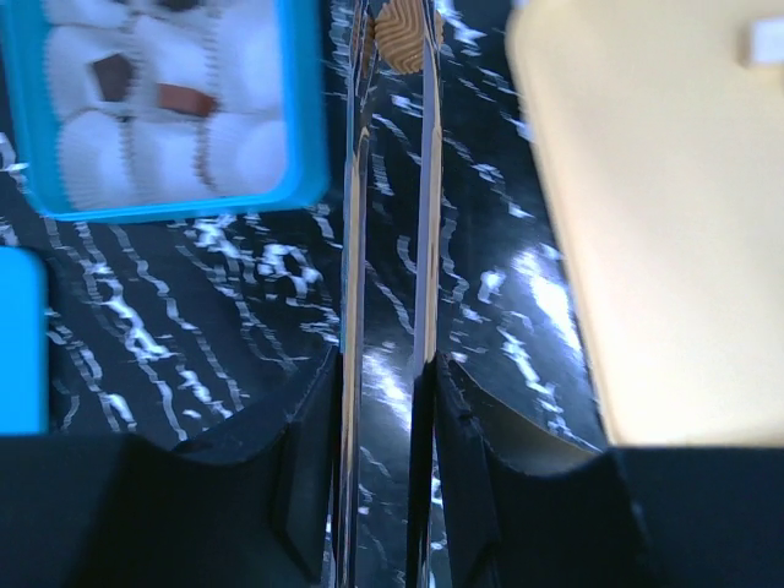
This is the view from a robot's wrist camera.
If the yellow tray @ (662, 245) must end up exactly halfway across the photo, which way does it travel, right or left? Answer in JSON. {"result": "left"}
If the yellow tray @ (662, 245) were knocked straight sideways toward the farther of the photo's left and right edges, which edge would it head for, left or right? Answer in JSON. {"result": "left"}
